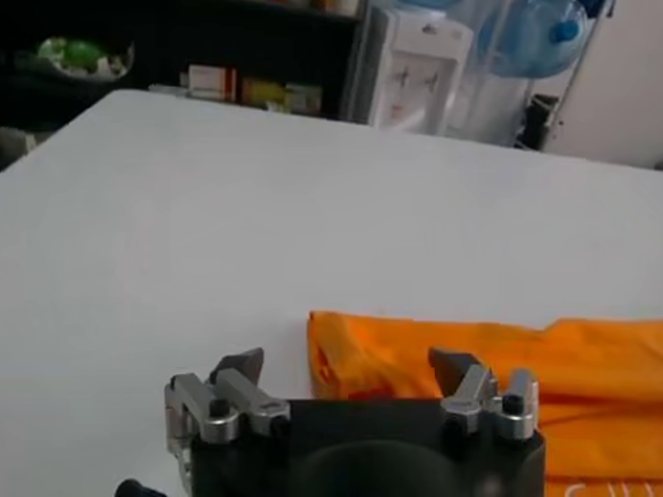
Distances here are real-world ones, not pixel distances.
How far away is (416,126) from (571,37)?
0.553 meters

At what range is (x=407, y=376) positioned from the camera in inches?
10.40

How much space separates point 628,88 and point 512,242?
205.0 centimetres

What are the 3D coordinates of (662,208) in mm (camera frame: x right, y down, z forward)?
(440, -53, 585)

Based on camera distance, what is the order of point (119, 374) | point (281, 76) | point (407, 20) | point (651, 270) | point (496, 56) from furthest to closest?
1. point (281, 76)
2. point (496, 56)
3. point (407, 20)
4. point (651, 270)
5. point (119, 374)

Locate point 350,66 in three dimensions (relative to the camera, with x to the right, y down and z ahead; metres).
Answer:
(0.074, -0.715, 1.753)

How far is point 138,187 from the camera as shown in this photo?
1.335 ft

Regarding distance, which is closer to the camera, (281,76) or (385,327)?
(385,327)

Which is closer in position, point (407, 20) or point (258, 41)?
point (407, 20)

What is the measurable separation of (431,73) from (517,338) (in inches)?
55.52

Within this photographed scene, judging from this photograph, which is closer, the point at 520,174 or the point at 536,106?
the point at 520,174

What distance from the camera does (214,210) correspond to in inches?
15.62

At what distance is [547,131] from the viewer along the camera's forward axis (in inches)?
69.30

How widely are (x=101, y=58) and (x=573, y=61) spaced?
1621mm

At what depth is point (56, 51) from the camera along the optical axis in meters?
1.525

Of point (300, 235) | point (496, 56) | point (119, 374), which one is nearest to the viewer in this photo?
point (119, 374)

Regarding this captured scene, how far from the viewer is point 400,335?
0.950 ft

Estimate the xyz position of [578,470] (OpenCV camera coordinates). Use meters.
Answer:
(0.127, 0.114, 0.226)

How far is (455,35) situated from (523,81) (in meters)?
0.622

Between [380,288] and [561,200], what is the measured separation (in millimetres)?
336

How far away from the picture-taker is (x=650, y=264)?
1.465ft

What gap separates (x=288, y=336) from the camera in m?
0.282

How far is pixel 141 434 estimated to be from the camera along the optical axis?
212mm
